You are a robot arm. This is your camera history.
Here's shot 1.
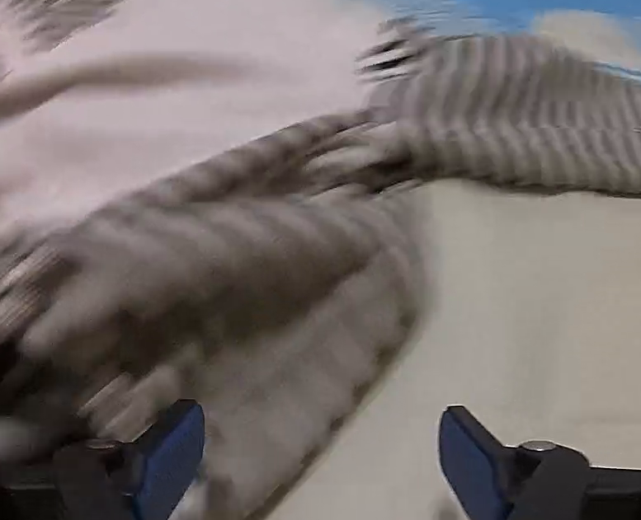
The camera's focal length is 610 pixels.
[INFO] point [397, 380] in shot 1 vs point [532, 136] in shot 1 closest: point [397, 380] in shot 1
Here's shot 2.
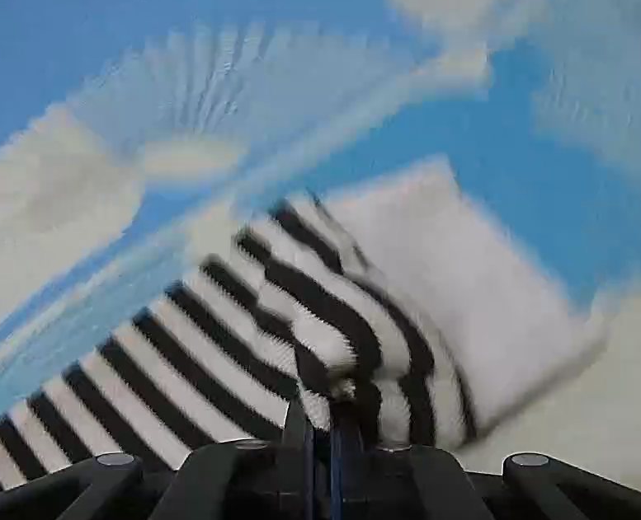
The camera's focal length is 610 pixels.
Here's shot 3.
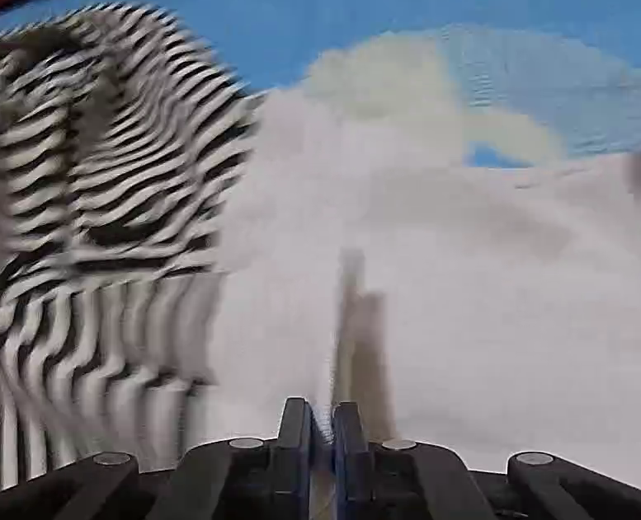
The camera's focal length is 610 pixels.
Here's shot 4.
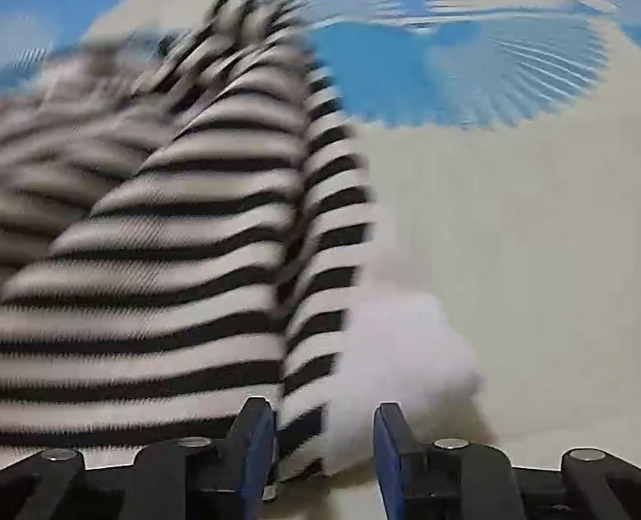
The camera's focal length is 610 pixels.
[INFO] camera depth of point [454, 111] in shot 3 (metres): 0.316
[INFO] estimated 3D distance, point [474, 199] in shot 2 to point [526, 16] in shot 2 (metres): 0.148
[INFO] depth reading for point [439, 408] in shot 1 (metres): 0.229
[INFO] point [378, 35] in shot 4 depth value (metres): 0.442
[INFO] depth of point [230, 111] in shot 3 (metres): 0.315
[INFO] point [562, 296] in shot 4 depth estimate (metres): 0.258
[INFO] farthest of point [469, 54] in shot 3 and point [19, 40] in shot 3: point [19, 40] in shot 3
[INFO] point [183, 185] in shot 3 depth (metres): 0.294
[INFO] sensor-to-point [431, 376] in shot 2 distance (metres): 0.157
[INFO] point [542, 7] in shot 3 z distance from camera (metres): 0.376
